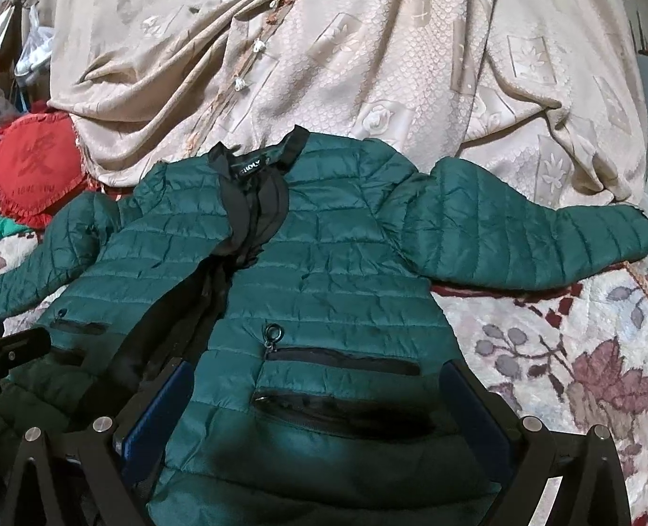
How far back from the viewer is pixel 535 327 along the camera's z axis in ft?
0.887

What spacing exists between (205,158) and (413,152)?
33.6 centimetres

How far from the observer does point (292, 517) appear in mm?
104

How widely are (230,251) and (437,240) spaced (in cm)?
24.2

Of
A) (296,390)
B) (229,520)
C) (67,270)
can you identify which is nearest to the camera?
(229,520)

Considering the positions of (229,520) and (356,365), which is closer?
(229,520)

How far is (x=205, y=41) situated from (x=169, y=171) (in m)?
0.274

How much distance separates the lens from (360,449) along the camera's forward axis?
0.454 ft

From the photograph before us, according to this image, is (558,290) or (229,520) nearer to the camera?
(229,520)

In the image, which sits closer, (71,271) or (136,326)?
(136,326)

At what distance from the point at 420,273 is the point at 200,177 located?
0.359 m

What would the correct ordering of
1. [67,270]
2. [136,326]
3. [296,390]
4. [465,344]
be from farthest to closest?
[67,270], [465,344], [136,326], [296,390]

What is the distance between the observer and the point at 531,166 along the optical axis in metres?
0.359

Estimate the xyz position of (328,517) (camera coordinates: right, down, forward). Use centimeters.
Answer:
(0.4, 12.7, 10.5)

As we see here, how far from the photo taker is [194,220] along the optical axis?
0.391 m

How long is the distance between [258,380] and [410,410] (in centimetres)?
10.2

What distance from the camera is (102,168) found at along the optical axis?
493 millimetres

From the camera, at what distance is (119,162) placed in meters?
0.495

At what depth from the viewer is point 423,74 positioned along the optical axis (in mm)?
382

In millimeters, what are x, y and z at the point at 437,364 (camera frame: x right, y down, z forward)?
(85, 75, 196)

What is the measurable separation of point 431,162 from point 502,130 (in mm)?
160

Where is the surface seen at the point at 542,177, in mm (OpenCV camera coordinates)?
(354, -143, 362)

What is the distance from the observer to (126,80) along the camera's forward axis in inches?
18.94
